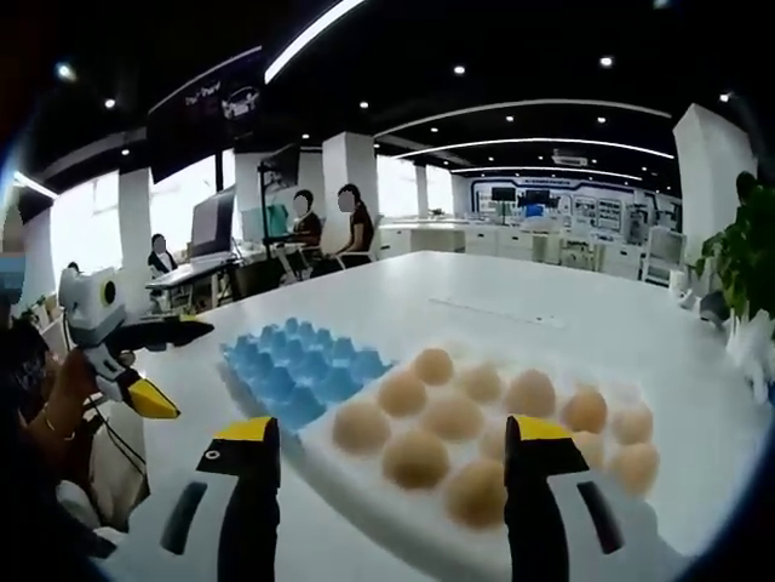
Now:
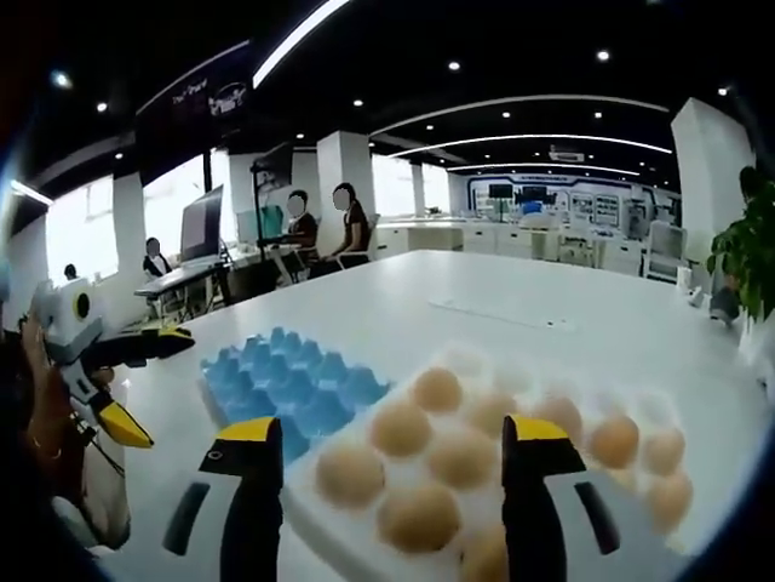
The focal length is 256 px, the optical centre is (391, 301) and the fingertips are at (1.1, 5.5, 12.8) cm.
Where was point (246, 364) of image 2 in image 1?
[265, 347]
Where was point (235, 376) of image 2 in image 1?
[255, 358]
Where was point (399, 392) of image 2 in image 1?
[400, 368]
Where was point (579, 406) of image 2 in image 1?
[555, 384]
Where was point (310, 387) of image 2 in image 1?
[325, 365]
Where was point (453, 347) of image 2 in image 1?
[450, 336]
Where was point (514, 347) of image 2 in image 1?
[505, 339]
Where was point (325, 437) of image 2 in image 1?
[338, 403]
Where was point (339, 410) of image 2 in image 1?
[350, 382]
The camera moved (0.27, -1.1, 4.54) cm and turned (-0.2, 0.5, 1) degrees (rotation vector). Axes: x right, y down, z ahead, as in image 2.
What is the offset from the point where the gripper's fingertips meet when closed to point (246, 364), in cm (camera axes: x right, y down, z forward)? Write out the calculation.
In image 1: (265, 347)
Lens distortion: too large to triangulate
Depth ≈ 25.8 cm
Right of the camera ≈ -16.9 cm
Down from the camera ≈ 7.4 cm
From the fingertips = (right, down, depth) - fingertips = (-16.9, 7.4, 25.8) - (1.1, 5.5, 12.8) = (-18.0, 1.9, 13.0) cm
Between the fingers? no
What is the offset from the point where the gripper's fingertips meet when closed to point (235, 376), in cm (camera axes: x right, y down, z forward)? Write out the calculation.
In image 1: (255, 358)
Lens distortion: too large to triangulate
Depth ≈ 24.4 cm
Right of the camera ≈ -17.8 cm
Down from the camera ≈ 8.6 cm
From the fingertips = (right, down, depth) - fingertips = (-17.8, 8.6, 24.4) - (1.1, 5.5, 12.8) = (-18.9, 3.1, 11.6) cm
Between the fingers? no
